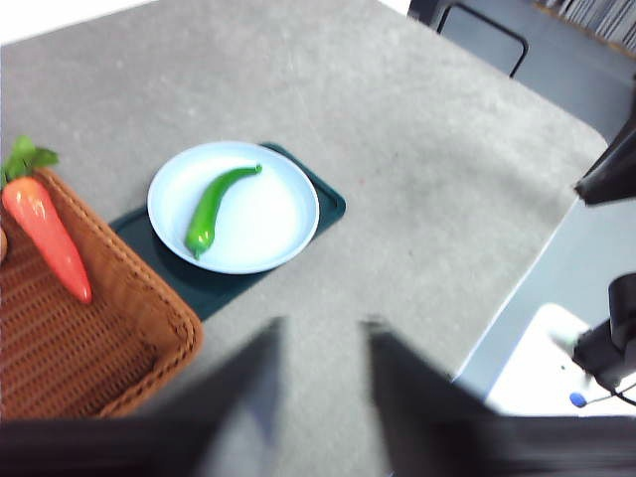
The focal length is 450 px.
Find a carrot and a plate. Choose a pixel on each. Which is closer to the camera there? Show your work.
Carrot: at (27, 201), depth: about 44.9 cm
Plate: at (268, 213), depth: about 57.9 cm
Compare the depths: 44.9 < 57.9
Closer: carrot
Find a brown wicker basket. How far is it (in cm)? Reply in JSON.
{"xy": [76, 360], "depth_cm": 42.1}
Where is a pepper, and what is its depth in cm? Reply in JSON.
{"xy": [200, 238], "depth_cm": 51.0}
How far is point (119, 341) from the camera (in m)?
0.443
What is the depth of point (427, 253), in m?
0.597
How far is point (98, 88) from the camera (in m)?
0.659
